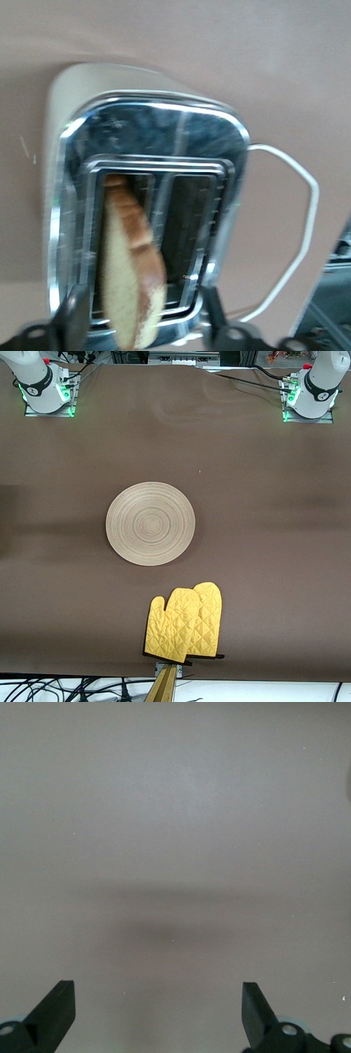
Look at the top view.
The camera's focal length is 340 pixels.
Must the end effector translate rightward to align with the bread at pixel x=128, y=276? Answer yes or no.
no
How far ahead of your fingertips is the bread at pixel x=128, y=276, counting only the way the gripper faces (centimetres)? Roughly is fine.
5
